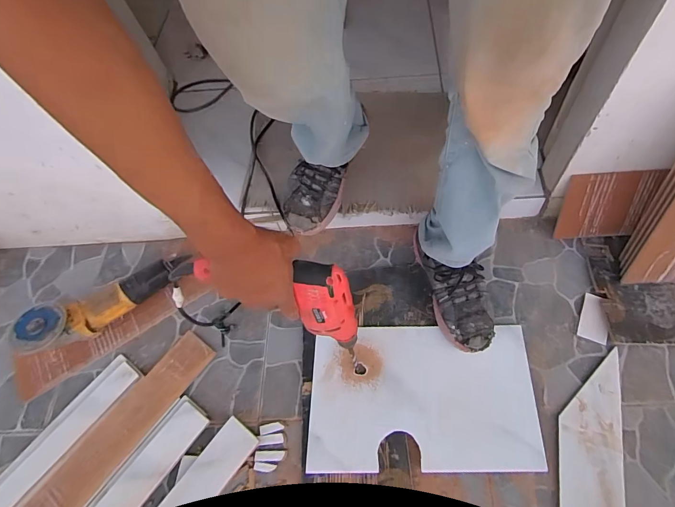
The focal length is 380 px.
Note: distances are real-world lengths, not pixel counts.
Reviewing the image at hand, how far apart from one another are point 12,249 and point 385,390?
0.927 m

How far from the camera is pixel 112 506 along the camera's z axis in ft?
2.227

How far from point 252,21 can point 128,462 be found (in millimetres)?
730

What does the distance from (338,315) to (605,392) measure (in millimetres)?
513

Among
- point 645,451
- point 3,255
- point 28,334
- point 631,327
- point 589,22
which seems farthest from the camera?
point 3,255

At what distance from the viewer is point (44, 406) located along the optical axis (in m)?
0.793

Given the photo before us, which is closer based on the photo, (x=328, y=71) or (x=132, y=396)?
(x=328, y=71)

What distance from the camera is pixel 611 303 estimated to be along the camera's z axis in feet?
2.218

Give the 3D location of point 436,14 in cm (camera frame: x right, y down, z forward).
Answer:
(28.5, -67.2, 103.5)

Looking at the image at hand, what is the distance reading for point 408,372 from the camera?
68.9 cm

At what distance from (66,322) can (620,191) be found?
3.559ft

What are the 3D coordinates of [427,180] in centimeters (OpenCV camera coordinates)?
(19.8, -15.7, 79.4)

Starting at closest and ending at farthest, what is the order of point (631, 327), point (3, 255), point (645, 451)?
point (645, 451)
point (631, 327)
point (3, 255)

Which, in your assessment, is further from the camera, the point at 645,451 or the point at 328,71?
the point at 645,451

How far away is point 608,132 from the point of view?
57.1 cm

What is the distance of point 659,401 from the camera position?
60.0 cm

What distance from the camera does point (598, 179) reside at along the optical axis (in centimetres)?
66.7

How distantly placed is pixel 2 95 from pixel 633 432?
1110 mm

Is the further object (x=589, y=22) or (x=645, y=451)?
(x=645, y=451)

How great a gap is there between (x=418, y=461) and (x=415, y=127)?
0.682 meters

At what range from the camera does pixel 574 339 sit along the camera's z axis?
2.209 ft

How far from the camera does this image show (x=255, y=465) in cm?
67.0

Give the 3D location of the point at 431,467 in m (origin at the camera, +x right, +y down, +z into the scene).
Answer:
(0.158, 0.351, 0.605)
